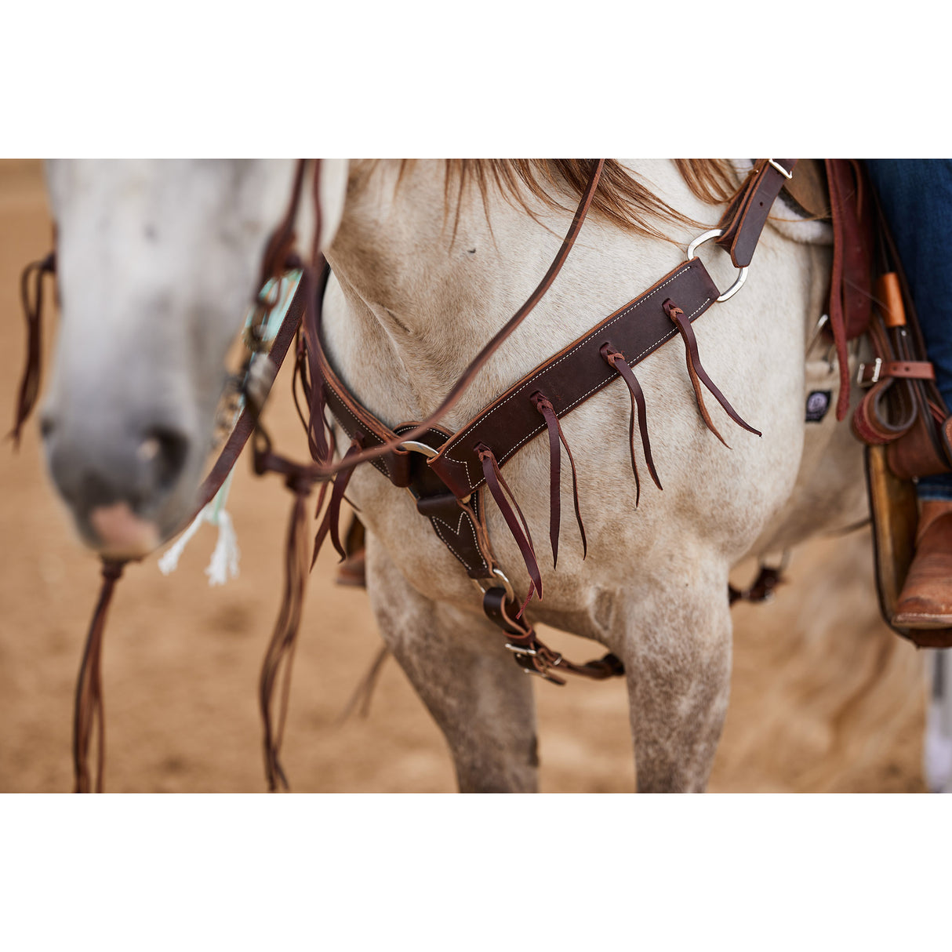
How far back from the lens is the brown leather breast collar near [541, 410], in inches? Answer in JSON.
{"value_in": 57.8}

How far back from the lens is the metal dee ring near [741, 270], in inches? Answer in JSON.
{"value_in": 60.7}

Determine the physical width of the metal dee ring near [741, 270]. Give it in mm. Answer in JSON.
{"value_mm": 50}

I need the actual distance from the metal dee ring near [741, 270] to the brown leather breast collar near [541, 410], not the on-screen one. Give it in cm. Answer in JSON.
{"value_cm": 29.6}

